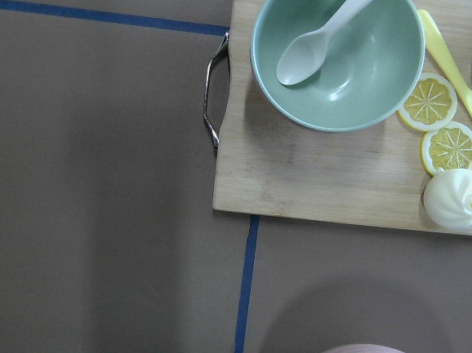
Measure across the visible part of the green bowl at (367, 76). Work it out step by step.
True size ≈ 13.5 cm
Edges: (264, 4), (411, 92)
Size in the image = √((411 − 264)² + (92 − 4)²) = 171 px
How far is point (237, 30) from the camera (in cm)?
36.6
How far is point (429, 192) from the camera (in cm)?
35.8
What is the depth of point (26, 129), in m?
0.374
